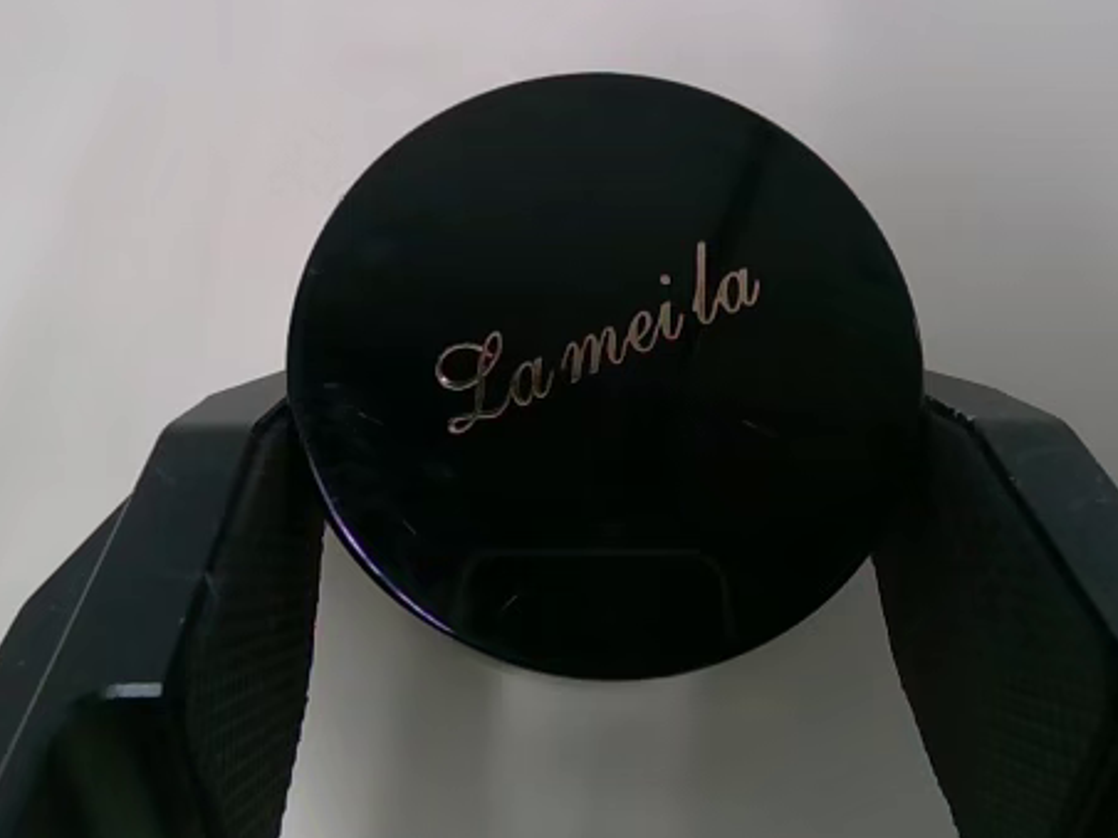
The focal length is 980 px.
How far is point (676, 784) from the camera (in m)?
0.087
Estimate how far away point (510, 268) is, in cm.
7.9
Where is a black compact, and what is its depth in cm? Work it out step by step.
Location: (609, 391)
Opposite edges: (319, 480), (898, 270)
Apparent span = √((898 − 319)² + (480 − 270)²) = 616 px
Real span ≈ 4.9 cm
Distance from the camera = focal length × real span ÷ apparent span = 980 × 4.9 ÷ 616 = 7.8 cm
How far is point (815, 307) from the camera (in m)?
0.078
